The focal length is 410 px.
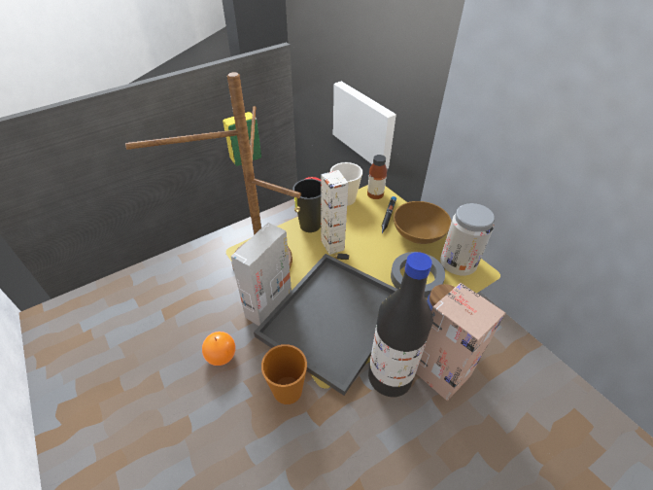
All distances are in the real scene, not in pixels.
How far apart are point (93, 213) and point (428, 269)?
96.4cm

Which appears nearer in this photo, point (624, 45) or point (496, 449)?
point (496, 449)

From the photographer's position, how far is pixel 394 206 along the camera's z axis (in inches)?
40.45

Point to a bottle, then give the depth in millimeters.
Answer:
[401,331], 560 millimeters

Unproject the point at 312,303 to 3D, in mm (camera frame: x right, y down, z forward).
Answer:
(-29, 119, 824)

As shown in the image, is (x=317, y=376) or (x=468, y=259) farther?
(x=468, y=259)

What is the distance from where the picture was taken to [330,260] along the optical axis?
89.3 cm

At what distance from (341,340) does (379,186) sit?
17.09 inches

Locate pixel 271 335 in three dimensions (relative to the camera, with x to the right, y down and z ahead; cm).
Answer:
(-10.5, 17.4, 77.0)

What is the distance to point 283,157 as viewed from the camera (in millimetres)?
1343

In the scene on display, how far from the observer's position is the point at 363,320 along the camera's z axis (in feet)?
2.619

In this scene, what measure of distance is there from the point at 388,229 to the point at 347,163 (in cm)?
19.8

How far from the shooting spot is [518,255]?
1.184 meters

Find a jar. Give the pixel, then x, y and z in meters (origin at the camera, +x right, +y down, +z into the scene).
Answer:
(467,238), at (0.271, -0.012, 0.803)

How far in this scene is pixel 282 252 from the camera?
736 mm

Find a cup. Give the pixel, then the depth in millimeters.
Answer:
(309, 205), 901 millimeters

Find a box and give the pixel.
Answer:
(457, 339)

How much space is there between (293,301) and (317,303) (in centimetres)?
4.8

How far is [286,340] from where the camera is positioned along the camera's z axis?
0.763 metres

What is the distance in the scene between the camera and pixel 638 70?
78.0 cm

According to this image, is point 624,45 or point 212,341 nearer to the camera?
point 212,341
